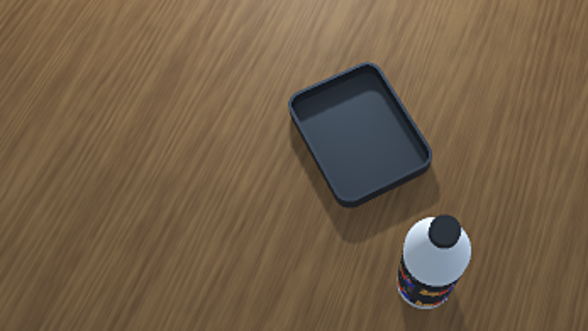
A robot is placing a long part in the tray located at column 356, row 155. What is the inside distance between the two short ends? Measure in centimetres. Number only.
17.1
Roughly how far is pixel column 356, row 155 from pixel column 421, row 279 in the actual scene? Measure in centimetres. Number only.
24.8
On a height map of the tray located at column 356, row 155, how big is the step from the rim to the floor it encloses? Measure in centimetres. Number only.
2.0
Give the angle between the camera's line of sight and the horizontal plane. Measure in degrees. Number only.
65
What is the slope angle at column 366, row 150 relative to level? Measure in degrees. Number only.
0
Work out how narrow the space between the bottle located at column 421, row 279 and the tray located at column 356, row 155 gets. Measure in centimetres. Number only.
9.2
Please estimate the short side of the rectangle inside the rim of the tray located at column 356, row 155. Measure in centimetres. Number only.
13.2
